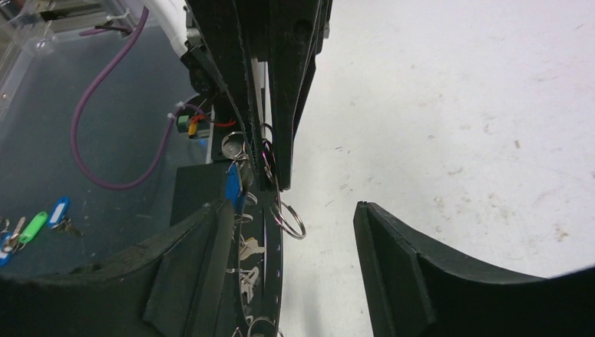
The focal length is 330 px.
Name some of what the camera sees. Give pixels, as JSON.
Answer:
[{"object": "ring", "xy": [302, 224]}]

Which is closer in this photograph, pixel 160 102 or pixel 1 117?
pixel 160 102

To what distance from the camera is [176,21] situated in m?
0.393

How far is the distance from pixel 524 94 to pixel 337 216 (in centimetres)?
32.8

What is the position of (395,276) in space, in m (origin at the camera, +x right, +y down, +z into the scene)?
(0.027, 0.030, 0.093)

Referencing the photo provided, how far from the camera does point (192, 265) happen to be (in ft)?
0.322

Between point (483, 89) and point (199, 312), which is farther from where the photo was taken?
point (483, 89)

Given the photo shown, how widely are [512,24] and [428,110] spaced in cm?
23.3

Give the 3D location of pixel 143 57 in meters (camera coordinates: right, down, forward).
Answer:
(-0.300, -0.216, 0.645)

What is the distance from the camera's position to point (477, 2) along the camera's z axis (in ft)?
1.903

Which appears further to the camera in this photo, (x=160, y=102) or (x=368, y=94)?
(x=160, y=102)

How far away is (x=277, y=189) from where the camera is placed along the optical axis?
17.1 cm

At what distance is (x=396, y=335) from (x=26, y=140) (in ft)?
2.344

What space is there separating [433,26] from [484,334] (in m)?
0.616

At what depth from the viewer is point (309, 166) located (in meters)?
0.473

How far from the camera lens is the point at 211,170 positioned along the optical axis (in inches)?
19.25

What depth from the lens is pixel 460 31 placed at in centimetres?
55.5

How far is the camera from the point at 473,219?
0.403 metres
